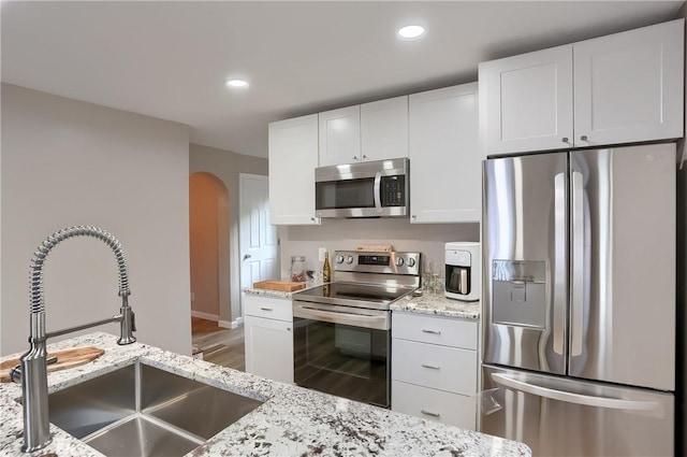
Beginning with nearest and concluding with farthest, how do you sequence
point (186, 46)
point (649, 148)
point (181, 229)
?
point (649, 148) < point (186, 46) < point (181, 229)

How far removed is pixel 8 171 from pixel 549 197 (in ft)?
10.7

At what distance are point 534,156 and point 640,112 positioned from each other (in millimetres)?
459

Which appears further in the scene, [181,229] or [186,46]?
[181,229]

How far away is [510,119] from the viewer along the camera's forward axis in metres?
1.91

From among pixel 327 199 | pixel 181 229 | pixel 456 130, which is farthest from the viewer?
pixel 181 229

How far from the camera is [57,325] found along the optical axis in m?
2.58

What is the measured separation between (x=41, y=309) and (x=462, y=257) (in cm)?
203

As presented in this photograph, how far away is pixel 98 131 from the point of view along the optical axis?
2.81 meters

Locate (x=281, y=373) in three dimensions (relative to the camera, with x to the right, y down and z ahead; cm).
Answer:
(-47, 111, 273)

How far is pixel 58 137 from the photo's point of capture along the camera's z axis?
258 cm

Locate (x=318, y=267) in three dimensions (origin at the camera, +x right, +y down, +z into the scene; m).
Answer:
(-0.24, 0.36, 3.32)

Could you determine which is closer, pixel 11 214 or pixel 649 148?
pixel 649 148

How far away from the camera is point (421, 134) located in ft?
8.06

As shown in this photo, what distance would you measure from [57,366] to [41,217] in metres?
1.71

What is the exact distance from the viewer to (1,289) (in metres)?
2.30

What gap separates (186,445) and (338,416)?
0.60 metres

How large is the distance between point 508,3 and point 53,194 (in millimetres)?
3054

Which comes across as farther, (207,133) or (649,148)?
(207,133)

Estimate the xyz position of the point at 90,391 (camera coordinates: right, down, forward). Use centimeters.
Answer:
(-90, 58, 126)

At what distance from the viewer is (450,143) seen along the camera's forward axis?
2357mm

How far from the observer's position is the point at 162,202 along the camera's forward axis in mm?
3264

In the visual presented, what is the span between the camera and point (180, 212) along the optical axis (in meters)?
3.42
